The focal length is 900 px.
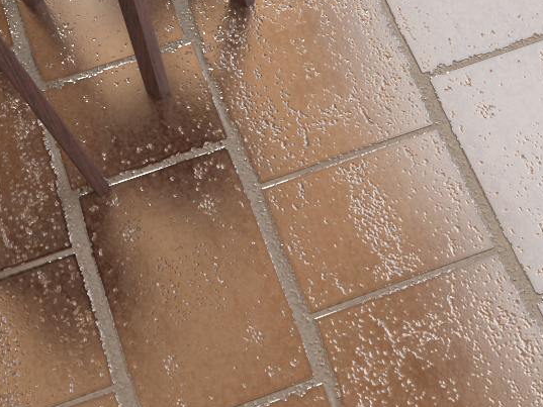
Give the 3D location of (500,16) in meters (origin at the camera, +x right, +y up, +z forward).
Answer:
(0.52, 0.43, 2.07)

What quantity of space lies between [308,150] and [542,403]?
69 cm

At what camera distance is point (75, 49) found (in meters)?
2.03

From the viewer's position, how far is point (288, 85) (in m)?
2.00

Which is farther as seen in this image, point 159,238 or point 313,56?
point 313,56

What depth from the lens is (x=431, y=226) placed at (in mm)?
1886

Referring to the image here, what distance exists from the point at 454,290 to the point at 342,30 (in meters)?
0.65

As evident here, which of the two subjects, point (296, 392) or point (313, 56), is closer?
point (296, 392)

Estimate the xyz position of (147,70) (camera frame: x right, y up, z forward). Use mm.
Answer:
(-268, 288, 1914)

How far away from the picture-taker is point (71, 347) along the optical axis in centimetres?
180

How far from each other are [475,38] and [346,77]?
12.3 inches

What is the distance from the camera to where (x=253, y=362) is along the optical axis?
179 cm

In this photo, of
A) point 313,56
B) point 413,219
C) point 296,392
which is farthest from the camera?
point 313,56

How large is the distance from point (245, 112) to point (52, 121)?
499 millimetres

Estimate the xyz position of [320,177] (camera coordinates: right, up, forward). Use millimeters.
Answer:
(104, 57, 1925)

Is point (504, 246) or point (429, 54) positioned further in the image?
point (429, 54)

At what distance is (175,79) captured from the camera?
2.01 meters

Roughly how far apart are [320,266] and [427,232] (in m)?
0.24

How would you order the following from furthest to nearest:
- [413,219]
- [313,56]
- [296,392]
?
[313,56] > [413,219] > [296,392]

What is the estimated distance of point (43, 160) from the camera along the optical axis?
1.94 metres

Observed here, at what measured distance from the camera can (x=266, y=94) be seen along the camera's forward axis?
200cm

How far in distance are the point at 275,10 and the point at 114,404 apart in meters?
0.95

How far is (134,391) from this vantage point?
1.77 metres
